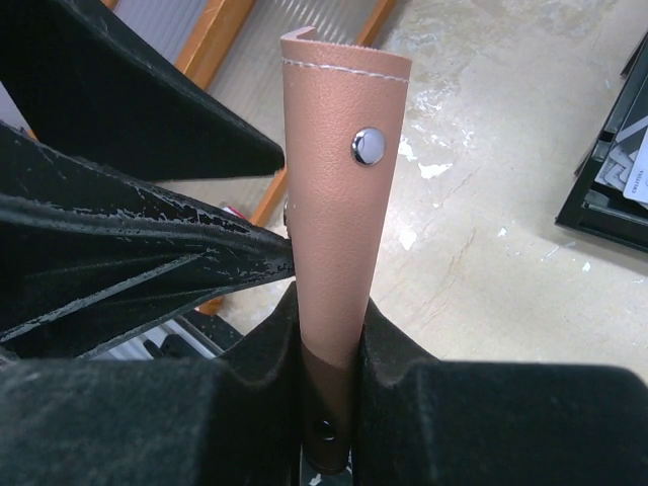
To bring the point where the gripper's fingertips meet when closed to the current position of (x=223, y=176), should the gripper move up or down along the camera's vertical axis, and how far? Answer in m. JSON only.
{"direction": "up", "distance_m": 0.042}

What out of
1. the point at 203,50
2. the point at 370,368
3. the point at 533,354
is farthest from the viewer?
the point at 533,354

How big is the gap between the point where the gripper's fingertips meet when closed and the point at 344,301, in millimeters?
65

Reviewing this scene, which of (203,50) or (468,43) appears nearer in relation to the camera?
(203,50)

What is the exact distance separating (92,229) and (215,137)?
0.065m

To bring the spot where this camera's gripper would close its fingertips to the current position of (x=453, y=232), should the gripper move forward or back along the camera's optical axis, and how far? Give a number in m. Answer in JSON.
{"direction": "forward", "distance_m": 0.221}

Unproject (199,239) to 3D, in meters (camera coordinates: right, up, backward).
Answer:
(-0.032, 0.002, -0.097)

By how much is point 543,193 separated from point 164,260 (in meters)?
0.339

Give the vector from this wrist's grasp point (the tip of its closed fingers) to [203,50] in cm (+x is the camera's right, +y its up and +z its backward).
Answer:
(-9.7, 16.8, -15.4)

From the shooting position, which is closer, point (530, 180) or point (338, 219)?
point (338, 219)

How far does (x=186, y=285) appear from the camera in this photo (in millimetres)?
115

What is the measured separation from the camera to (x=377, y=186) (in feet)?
0.249

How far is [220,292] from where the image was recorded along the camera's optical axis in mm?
121

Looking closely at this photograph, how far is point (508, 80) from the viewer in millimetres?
366

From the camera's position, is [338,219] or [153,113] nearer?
[338,219]

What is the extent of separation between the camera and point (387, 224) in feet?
1.295

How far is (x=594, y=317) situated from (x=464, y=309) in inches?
4.04

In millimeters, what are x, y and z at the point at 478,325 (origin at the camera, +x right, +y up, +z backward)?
(132, -69, -354)

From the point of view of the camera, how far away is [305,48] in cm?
6.6

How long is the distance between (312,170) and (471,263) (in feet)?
1.044

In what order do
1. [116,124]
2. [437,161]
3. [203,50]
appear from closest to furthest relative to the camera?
[116,124] → [203,50] → [437,161]

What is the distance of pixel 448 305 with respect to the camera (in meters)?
0.366

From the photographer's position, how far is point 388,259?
39.1cm

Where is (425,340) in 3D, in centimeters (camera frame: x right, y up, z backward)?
(8.9, -8.6, -37.0)

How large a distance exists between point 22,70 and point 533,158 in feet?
1.188

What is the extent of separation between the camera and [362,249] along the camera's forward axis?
0.266ft
